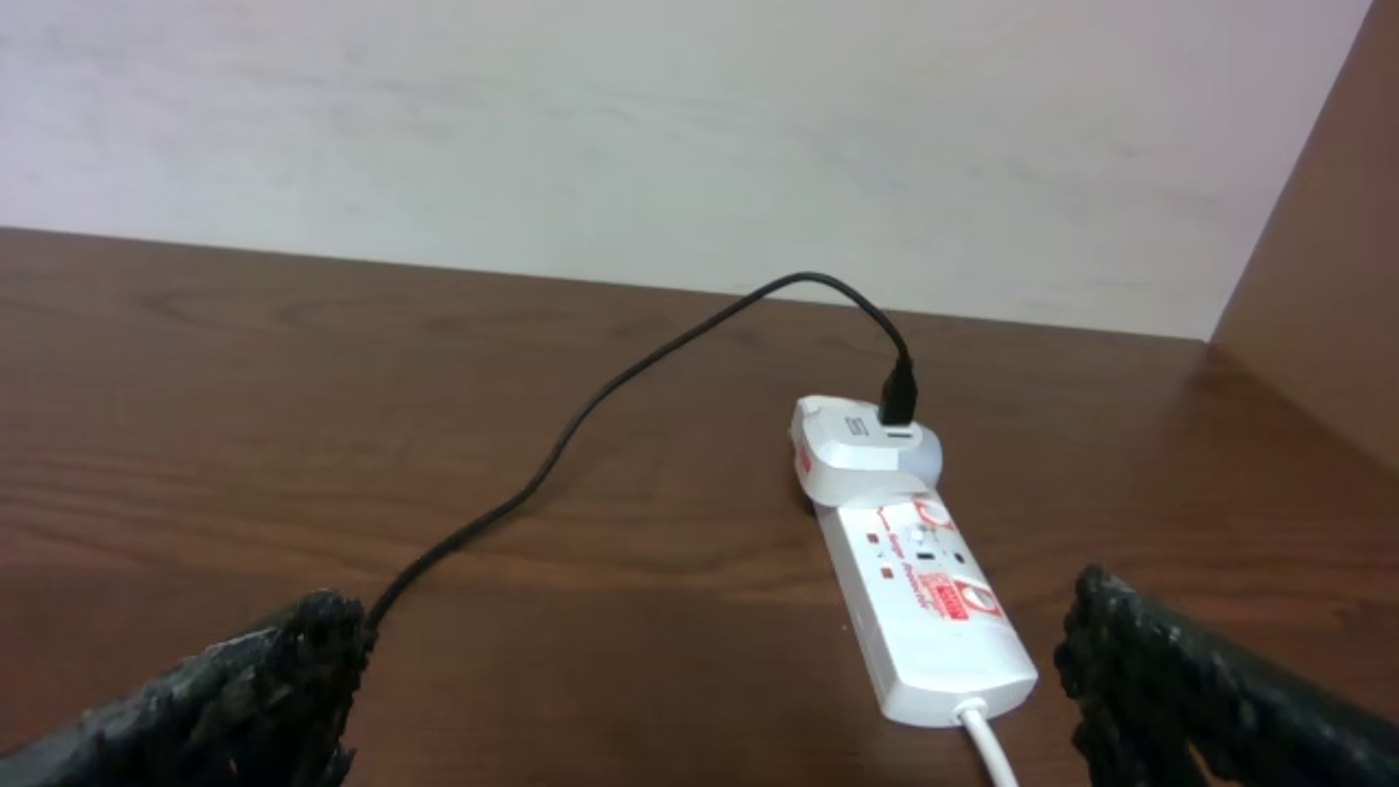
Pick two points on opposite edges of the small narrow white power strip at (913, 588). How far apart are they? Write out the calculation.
True span: about 6.3 cm
Edge pixels: (851, 611), (977, 566)
Span in pixels = sqrt((977 - 851)^2 + (611 - 566)^2) = 134 px
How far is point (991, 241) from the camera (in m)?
0.629
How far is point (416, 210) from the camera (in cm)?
57.8
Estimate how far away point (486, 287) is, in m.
0.580
